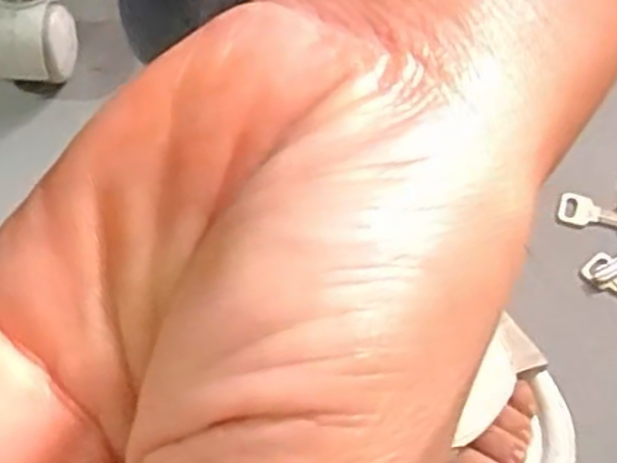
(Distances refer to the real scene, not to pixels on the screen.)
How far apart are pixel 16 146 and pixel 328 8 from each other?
432mm

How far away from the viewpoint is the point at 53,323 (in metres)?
0.10

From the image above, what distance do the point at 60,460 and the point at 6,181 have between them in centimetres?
42.9

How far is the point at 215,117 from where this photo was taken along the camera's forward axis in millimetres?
105

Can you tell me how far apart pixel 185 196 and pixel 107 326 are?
0.02 metres

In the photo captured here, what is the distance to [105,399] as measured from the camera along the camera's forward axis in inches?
4.15

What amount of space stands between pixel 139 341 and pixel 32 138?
43.4 cm

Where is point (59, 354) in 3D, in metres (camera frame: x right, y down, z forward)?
(-0.032, 0.016, 0.105)

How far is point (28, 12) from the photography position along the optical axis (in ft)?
1.57

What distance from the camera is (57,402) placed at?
0.342ft

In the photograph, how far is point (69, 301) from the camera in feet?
0.34

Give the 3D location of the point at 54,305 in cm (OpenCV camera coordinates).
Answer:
(-3.2, 0.9, 10.5)

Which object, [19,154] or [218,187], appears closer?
[218,187]

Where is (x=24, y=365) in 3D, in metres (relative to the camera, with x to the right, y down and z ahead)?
(-0.036, 0.017, 0.104)

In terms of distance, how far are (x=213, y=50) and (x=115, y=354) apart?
0.04m

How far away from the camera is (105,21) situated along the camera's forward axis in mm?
556

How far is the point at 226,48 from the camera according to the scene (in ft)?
0.36

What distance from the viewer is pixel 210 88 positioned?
0.349ft
